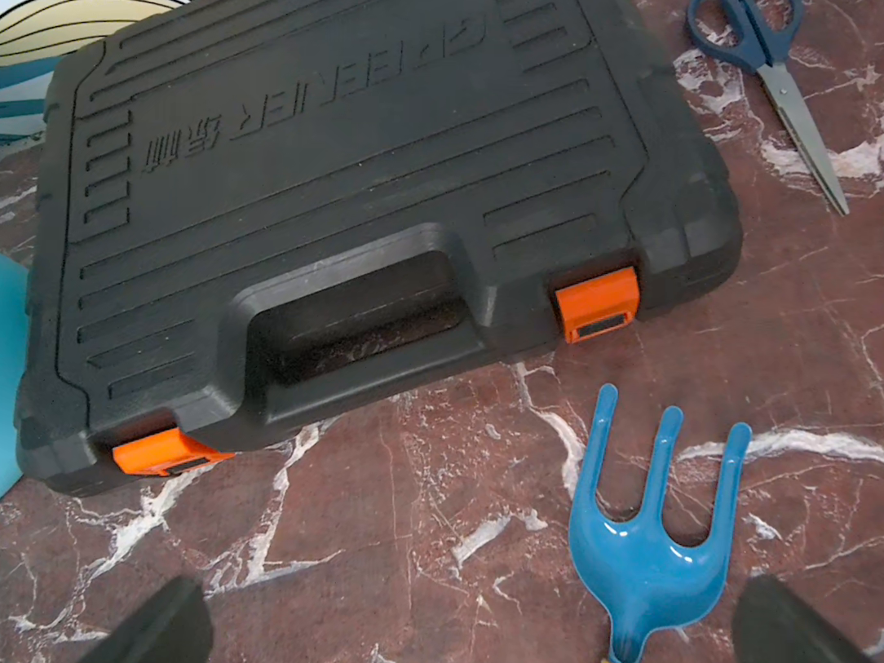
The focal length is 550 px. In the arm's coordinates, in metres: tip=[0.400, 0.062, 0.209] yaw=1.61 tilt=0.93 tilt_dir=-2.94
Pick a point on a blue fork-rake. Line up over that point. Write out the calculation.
Blue fork-rake: at (658, 581)
Spot straight below the gripper: (554, 585)
Gap right in the picture ~ 0.048 m
Gap up in the picture ~ 0.002 m
Picture right, in the arm's axes = (cos(yaw), sin(yaw)) = (cos(1.61), sin(1.61)) = (-0.039, 0.999)
Picture up, in the arm's axes = (-sin(yaw), cos(yaw)) = (-0.999, -0.039)
Move = gap right * picture right + gap up * picture up = 0.048 * (-0.039, 0.999) + 0.002 * (-0.999, -0.039) = (-0.004, 0.048) m
New position = tip + move = (0.400, 0.062) + (-0.004, 0.048) = (0.396, 0.110) m
Length of the move = sqrt((-0.004)**2 + 0.048**2) = 0.048 m
Lined up before moving (within 0.02 m)? 0.048 >= 0.02, so no
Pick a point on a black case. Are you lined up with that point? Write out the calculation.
Black case: at (397, 137)
Spot straight below the gripper: (554, 585)
Gap right in the picture ~ -0.062 m
Gap up in the picture ~ 0.195 m
Picture right, in the arm's axes = (cos(yaw), sin(yaw)) = (cos(1.61), sin(1.61)) = (-0.039, 0.999)
Picture up, in the arm's axes = (-sin(yaw), cos(yaw)) = (-0.999, -0.039)
Move = gap right * picture right + gap up * picture up = -0.062 * (-0.039, 0.999) + 0.195 * (-0.999, -0.039) = (-0.192, -0.070) m
New position = tip + move = (0.400, 0.062) + (-0.192, -0.070) = (0.208, -0.008) m
Length of the move = sqrt((-0.192)**2 + (-0.070)**2) = 0.204 m
Lined up (within 0.02 m)? 0.204 >= 0.02, so no
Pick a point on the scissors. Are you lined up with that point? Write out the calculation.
Scissors: at (762, 45)
Spot straight below the gripper: (554, 585)
Gap right in the picture ~ 0.146 m
Gap up in the picture ~ 0.280 m
Picture right, in the arm's axes = (cos(yaw), sin(yaw)) = (cos(1.61), sin(1.61)) = (-0.039, 0.999)
Picture up, in the arm's axes = (-sin(yaw), cos(yaw)) = (-0.999, -0.039)
Move = gap right * picture right + gap up * picture up = 0.146 * (-0.039, 0.999) + 0.280 * (-0.999, -0.039) = (-0.285, 0.135) m
New position = tip + move = (0.400, 0.062) + (-0.285, 0.135) = (0.115, 0.197) m
Length of the move = sqrt((-0.285)**2 + 0.135**2) = 0.315 m
Lined up (within 0.02 m)? 0.315 >= 0.02, so no
